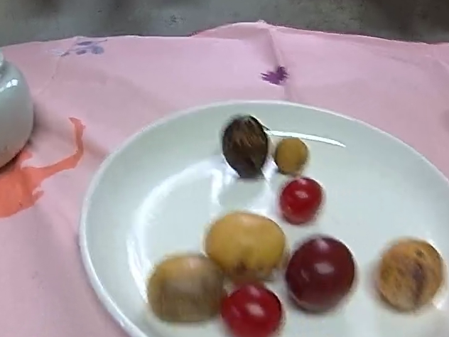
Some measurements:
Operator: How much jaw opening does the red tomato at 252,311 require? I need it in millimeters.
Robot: 29 mm
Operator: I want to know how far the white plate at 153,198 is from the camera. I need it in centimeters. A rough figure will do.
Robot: 30 cm
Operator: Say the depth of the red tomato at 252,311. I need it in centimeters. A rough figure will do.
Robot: 21 cm
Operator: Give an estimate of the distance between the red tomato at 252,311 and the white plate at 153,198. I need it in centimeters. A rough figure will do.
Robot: 12 cm
